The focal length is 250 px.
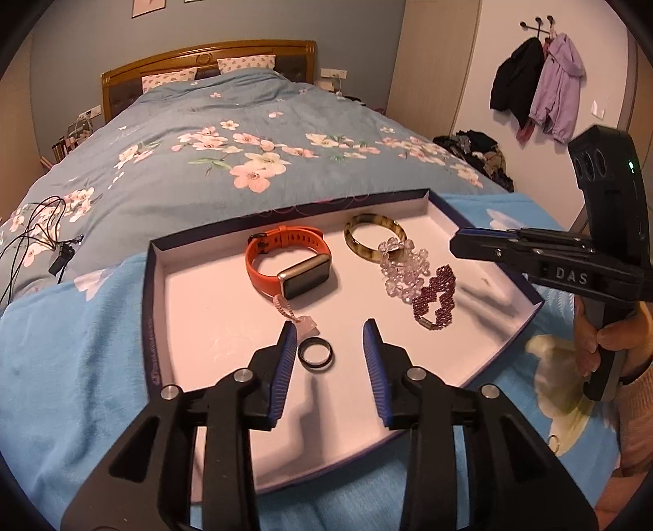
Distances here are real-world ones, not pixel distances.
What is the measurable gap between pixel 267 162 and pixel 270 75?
4.711 feet

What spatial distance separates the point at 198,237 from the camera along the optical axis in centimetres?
18.3

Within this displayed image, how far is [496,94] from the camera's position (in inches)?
41.21

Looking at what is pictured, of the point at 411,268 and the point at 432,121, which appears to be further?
the point at 432,121

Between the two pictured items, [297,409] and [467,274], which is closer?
[297,409]

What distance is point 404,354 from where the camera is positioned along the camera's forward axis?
0.092m

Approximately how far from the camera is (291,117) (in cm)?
85.8

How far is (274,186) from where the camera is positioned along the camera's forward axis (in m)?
0.399

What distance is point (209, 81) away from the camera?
47.95 inches

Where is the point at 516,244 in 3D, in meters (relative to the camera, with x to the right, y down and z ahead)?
(0.117, -0.012, 0.125)

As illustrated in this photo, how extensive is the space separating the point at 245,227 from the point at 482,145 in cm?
168.3

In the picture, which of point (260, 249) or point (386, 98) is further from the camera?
point (386, 98)

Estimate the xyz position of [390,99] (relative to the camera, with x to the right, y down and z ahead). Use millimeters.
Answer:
(623, -1670, 2115)

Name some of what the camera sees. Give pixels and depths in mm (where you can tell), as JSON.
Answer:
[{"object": "black ring", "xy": [315, 355]}, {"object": "shallow white tray", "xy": [204, 294], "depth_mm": 171}, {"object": "clear bead bracelet", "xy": [404, 271]}, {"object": "small ring", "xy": [553, 441]}, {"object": "orange smartwatch", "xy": [287, 265]}, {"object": "maroon bead bracelet", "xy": [434, 300]}]

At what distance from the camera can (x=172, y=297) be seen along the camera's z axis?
16.4 centimetres

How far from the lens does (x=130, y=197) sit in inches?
12.60

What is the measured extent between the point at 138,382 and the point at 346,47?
250.9cm

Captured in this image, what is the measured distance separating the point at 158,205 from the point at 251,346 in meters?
0.312
